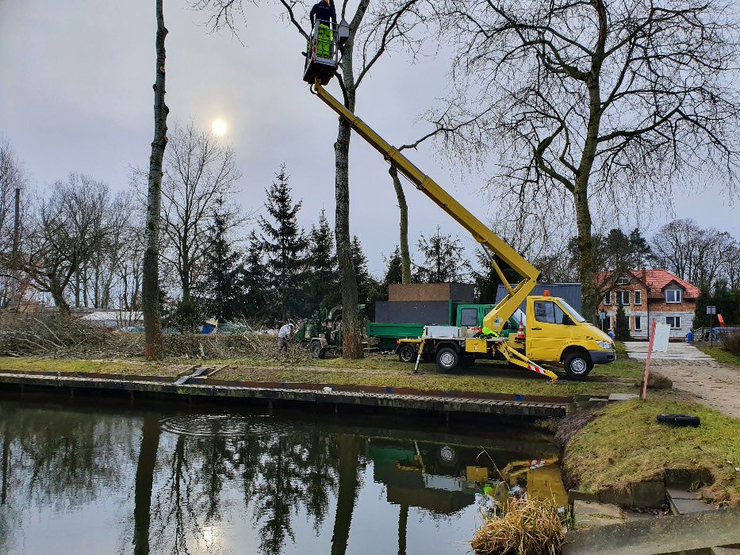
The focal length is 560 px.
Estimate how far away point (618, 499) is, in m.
6.047
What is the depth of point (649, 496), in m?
5.922
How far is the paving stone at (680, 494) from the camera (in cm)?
576.6
